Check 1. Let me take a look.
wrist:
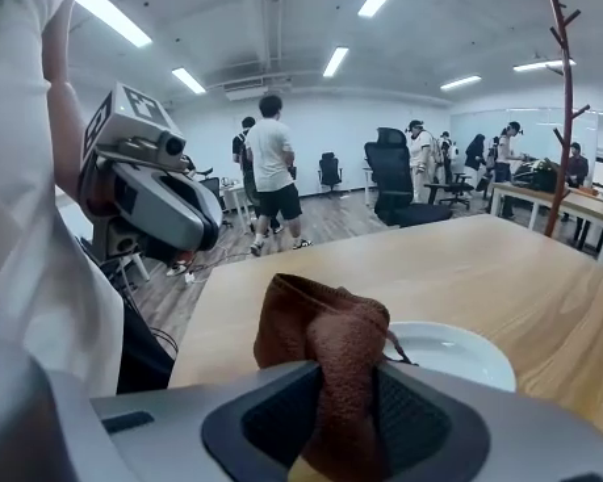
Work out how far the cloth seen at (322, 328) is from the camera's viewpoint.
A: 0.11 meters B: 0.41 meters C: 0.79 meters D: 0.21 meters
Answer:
A
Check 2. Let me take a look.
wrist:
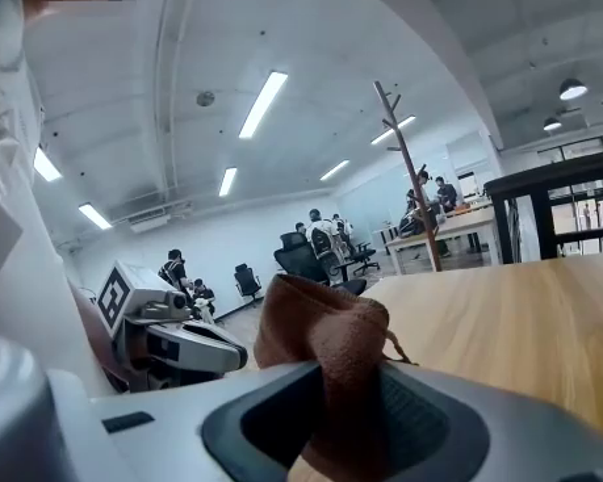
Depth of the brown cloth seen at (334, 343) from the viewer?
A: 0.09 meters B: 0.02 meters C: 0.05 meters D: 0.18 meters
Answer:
A
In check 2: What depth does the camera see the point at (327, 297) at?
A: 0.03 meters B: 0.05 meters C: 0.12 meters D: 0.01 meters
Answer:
C
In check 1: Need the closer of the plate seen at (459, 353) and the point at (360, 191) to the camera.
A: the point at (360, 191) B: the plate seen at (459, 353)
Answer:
B
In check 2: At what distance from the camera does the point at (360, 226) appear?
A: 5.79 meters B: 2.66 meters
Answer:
A
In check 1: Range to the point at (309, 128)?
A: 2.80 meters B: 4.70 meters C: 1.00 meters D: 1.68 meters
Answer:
B
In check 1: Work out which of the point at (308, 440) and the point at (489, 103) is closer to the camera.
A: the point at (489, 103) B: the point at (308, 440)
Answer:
B
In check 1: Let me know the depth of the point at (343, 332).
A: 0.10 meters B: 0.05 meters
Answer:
A
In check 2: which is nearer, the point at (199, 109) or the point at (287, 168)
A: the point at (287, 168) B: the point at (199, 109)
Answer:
B
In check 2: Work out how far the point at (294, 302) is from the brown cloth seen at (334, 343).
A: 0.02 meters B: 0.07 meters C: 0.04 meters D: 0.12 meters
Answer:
C
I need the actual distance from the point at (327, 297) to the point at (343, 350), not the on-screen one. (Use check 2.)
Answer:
0.04 meters
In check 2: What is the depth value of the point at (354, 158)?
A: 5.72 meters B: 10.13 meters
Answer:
A
